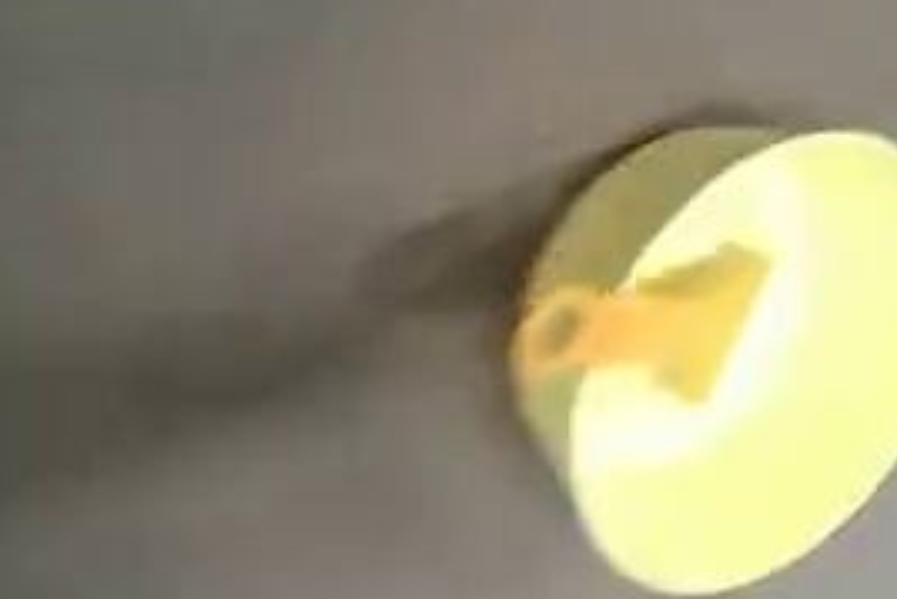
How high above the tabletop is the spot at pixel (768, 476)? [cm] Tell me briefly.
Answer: Its height is 2.6 centimeters.
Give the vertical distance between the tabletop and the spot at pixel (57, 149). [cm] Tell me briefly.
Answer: Its height is 0.0 centimeters.
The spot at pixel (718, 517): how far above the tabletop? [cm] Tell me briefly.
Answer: Its height is 2.9 centimeters.
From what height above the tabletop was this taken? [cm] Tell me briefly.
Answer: It's 24.3 centimeters up.
